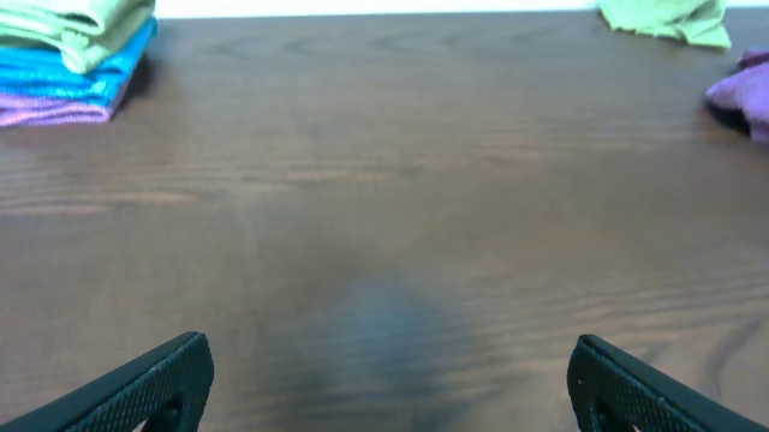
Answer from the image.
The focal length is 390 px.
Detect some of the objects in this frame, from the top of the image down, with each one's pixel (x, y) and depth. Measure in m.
blue cloth: [37, 72]; 0.321 m
purple cloth: [15, 109]; 0.336 m

